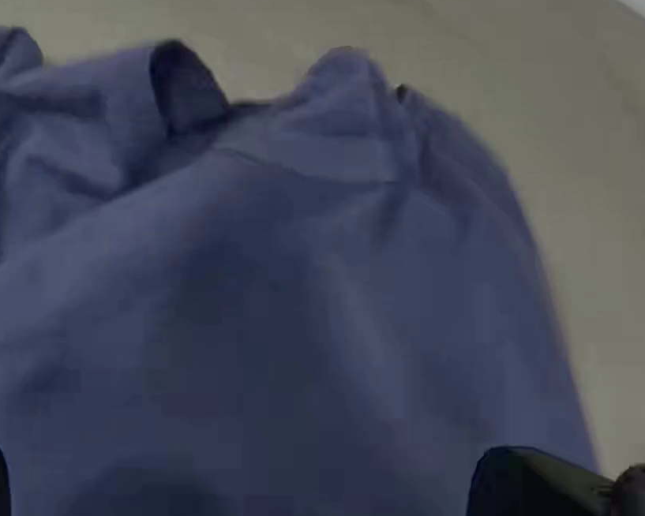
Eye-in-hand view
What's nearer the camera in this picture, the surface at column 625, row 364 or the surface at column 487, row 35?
the surface at column 625, row 364
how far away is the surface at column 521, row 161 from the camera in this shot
225 millimeters
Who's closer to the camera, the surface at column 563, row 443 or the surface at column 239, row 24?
the surface at column 563, row 443
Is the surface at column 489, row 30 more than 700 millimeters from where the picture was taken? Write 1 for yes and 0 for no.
0
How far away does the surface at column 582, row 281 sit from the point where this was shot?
186 millimeters
